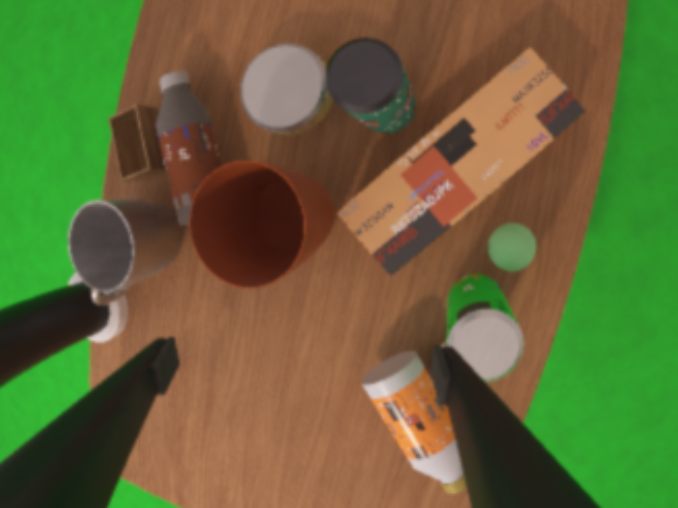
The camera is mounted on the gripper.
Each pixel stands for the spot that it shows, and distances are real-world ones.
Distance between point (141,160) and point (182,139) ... 10 centimetres
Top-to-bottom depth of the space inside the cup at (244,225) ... 11 centimetres
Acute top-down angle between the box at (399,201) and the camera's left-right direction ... 41°
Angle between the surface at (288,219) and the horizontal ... 0°
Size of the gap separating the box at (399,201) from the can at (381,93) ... 2 centimetres
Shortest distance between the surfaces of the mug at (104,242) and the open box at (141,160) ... 2 centimetres
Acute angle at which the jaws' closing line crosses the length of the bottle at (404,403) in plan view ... 59°
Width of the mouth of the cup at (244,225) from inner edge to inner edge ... 9 centimetres
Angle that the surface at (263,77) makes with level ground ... 0°
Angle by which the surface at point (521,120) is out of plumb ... 90°
